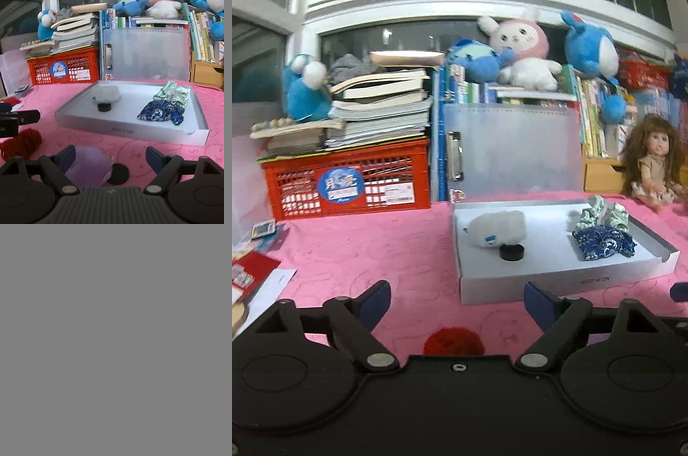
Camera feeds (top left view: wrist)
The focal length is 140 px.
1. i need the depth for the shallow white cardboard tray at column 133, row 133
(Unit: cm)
24.9 cm
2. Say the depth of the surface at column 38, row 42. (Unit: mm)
562 mm
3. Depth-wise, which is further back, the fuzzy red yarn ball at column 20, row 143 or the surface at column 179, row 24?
the surface at column 179, row 24
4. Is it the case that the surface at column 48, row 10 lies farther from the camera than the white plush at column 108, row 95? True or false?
true
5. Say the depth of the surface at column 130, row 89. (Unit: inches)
17.4 in
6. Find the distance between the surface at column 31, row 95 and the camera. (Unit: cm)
52.9 cm
